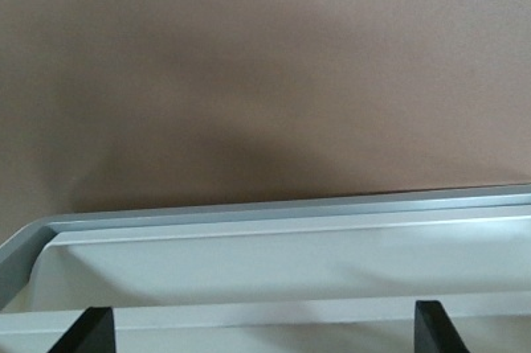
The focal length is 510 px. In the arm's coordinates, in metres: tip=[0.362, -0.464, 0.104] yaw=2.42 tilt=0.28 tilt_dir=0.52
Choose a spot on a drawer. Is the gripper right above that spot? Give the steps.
Drawer: at (298, 329)
Spot straight below the gripper: (299, 169)
Offset right in the image ~ 0.008 m
Offset up in the image ~ -0.021 m
Image right, in the arm's axes = (cos(yaw), sin(yaw)) = (cos(2.42), sin(2.42)) = (-0.751, 0.661)
Image up, in the arm's axes = (-sin(yaw), cos(yaw)) = (-0.661, -0.751)
Move = offset right * image right + offset up * image up = 0.008 * (-0.751, 0.661) + (-0.021) * (-0.661, -0.751) = (0.008, 0.021) m
Target = tip + move = (0.362, -0.464) + (0.008, 0.021) = (0.370, -0.443) m
Length of the move = sqrt(0.008**2 + 0.021**2) = 0.022 m
Lined up (within 0.02 m)? 0.022 >= 0.02, so no
